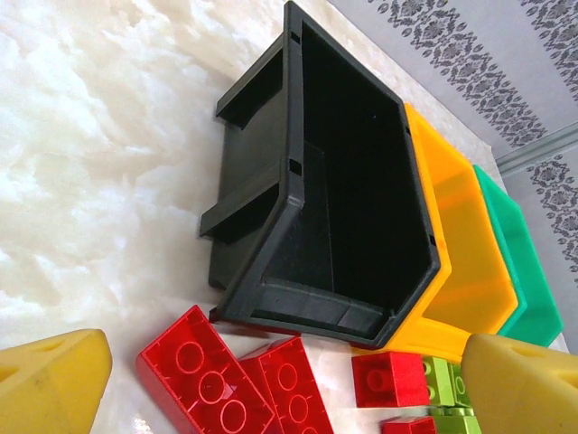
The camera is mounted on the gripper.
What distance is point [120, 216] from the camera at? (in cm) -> 17.4
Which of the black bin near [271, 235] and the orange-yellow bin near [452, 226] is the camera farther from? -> orange-yellow bin
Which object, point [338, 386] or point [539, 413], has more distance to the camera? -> point [338, 386]
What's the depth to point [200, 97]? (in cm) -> 24.2
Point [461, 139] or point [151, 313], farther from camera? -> point [461, 139]
